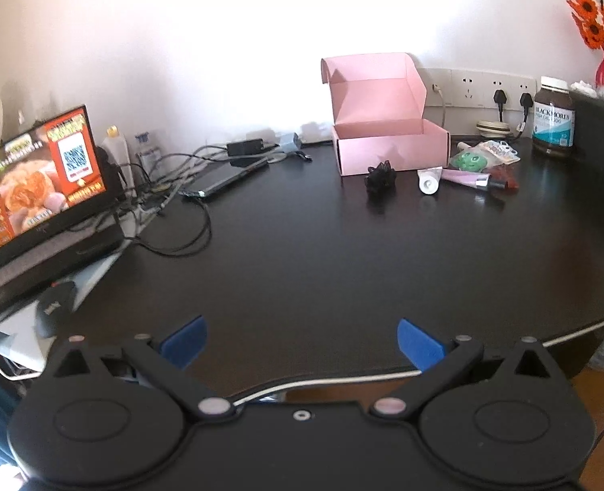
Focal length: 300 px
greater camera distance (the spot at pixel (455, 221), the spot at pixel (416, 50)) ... the spot at pixel (416, 50)
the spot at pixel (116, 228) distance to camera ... 44cm
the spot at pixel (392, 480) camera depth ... 4cm
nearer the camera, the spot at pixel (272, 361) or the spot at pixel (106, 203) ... the spot at pixel (272, 361)
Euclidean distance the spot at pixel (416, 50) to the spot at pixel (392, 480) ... 72cm
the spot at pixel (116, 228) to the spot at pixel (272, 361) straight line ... 40cm
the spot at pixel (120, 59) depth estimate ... 56cm
